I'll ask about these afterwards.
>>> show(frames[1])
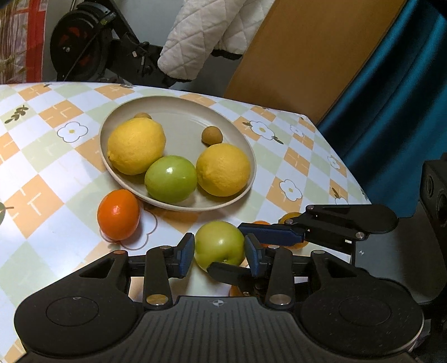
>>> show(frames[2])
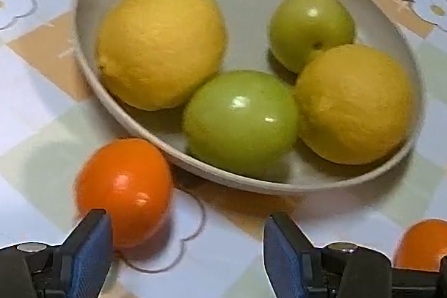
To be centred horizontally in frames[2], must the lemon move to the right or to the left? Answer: Left.
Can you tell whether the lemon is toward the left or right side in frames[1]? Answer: Left.
